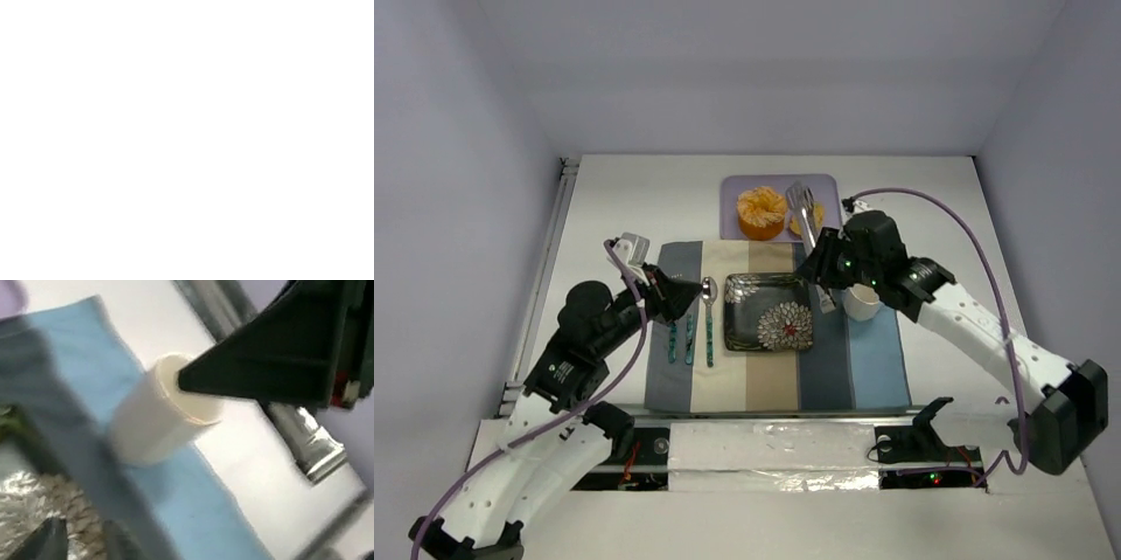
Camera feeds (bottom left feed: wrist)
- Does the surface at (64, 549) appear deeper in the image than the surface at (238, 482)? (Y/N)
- N.
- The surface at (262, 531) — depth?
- It's 62.4 cm away.
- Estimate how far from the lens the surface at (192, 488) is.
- Its depth is about 58.7 cm.
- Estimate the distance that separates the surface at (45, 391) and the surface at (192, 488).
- It comes to 19.5 cm.
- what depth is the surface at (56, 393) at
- Its depth is about 53.8 cm.
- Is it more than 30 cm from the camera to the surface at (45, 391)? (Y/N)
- Y.
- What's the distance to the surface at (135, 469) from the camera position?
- Its depth is about 55.0 cm.
